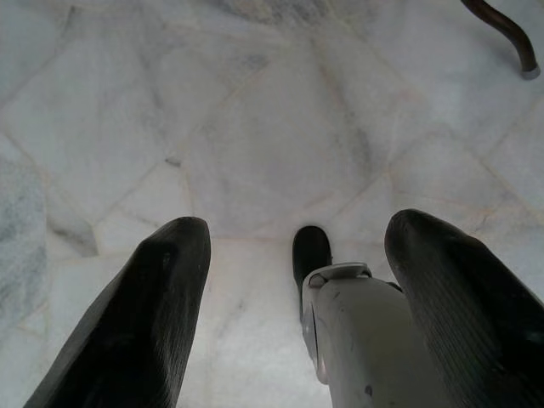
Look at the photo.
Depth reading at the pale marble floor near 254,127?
66.5 cm
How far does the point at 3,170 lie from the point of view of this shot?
68.4 cm
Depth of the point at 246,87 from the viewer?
67.1 cm
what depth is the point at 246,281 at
64.8 cm
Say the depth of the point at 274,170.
65.8 cm
